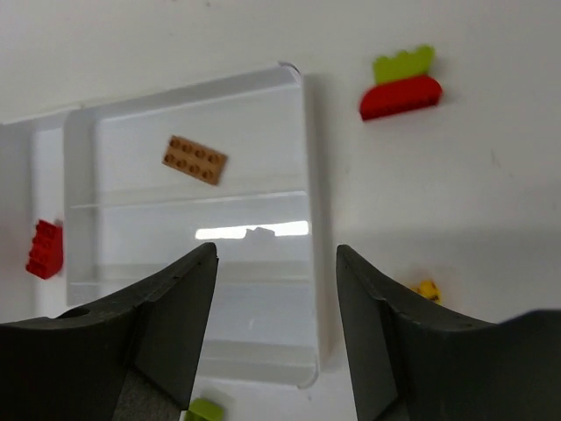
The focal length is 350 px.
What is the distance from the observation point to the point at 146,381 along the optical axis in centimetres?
8.0

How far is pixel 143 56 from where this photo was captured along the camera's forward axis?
0.378 meters

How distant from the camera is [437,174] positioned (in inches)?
11.10

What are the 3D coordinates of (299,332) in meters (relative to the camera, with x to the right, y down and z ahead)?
(0.010, 0.113, 0.311)

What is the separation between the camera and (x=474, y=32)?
277mm

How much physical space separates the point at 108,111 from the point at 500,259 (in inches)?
15.80

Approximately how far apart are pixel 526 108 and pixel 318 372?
10.33 inches

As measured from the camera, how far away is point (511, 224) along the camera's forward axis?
0.868ft

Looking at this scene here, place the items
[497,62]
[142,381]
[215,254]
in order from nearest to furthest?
1. [142,381]
2. [215,254]
3. [497,62]

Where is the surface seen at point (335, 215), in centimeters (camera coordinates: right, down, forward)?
(4.2, 0.6, 30.7)

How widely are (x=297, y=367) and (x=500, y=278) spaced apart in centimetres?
18.6

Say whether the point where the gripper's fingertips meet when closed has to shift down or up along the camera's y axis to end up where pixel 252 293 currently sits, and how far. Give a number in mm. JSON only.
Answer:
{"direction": "down", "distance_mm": 62}

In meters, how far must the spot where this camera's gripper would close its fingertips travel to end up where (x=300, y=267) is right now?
0.168

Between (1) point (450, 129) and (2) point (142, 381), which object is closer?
(2) point (142, 381)

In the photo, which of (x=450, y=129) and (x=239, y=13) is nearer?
(x=450, y=129)

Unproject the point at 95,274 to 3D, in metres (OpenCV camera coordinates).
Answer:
(-0.216, 0.074, 0.384)

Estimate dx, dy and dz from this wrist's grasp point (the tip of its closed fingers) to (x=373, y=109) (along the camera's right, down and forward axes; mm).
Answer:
(73, -97, 122)

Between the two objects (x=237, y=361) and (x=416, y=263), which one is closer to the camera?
(x=416, y=263)

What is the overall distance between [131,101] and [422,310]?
0.359m

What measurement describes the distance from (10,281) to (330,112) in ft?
1.332

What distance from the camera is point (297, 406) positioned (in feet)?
1.023

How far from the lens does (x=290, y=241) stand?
31.6 cm

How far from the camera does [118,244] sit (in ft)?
1.232

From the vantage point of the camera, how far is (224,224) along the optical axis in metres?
0.337

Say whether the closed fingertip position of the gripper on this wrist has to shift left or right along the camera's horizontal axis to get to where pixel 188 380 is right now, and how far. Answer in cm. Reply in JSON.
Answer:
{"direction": "left", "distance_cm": 2.7}

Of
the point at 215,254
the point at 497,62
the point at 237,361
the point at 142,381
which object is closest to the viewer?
the point at 142,381

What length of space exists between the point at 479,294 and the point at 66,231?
394mm
